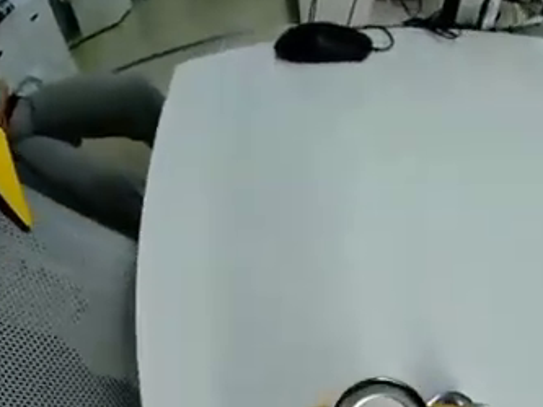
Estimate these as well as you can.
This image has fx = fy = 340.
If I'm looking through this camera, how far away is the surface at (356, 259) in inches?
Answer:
9.2 inches
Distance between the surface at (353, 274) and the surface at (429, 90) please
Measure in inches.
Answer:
8.9 inches
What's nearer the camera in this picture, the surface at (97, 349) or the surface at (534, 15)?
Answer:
the surface at (97, 349)
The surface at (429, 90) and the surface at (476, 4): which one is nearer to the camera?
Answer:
the surface at (429, 90)
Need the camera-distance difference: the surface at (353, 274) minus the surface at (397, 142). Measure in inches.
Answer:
-2.4 inches
